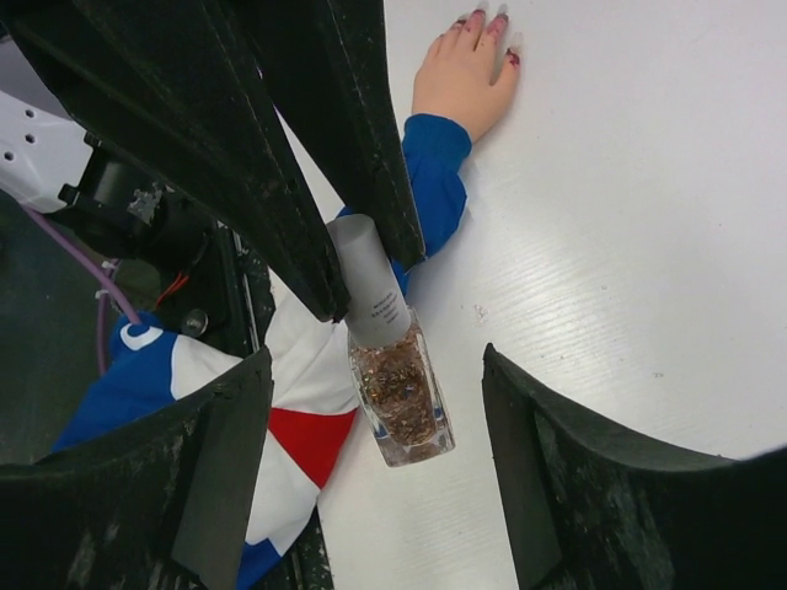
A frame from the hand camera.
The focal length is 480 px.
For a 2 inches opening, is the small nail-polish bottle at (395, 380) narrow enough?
Yes
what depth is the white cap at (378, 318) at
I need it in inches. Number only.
4.5
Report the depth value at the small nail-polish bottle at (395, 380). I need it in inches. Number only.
4.7
